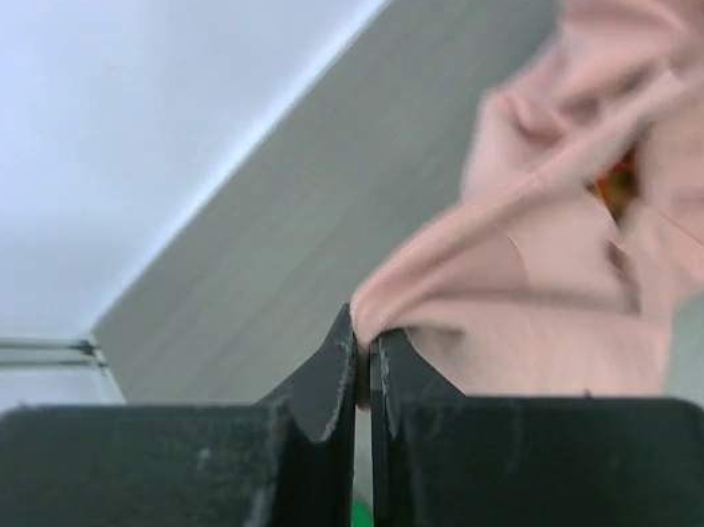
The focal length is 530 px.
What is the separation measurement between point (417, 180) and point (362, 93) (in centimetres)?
12.6

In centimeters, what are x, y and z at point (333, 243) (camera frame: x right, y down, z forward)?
(-1.9, -2.2, 56.5)

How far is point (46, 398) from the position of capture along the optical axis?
65.6cm

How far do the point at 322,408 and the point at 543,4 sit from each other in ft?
1.770

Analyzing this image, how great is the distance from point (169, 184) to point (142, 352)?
0.211 metres

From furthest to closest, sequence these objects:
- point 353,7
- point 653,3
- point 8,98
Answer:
point 353,7 > point 8,98 > point 653,3

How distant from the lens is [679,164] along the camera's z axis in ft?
1.177

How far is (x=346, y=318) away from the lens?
0.134m

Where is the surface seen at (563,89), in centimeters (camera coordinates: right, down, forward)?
(11.9, -9.8, 28.5)

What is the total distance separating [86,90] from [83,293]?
28.8cm

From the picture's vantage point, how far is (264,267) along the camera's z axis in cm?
60.0

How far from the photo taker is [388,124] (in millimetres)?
558

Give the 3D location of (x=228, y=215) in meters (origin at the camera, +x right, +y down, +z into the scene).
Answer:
(-0.147, -0.058, 0.637)

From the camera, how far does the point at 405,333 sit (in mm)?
122

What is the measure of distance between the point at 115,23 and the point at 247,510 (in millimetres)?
513

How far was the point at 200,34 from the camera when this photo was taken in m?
0.503

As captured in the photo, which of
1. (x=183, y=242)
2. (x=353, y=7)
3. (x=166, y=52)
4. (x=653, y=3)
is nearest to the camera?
(x=653, y=3)

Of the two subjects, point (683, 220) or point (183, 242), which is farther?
point (183, 242)

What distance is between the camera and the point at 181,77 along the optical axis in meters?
0.526

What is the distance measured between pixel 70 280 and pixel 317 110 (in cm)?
35.7

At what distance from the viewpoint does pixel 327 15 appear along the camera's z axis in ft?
1.867

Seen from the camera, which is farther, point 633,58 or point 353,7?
point 353,7

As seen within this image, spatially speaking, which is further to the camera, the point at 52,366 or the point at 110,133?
the point at 52,366
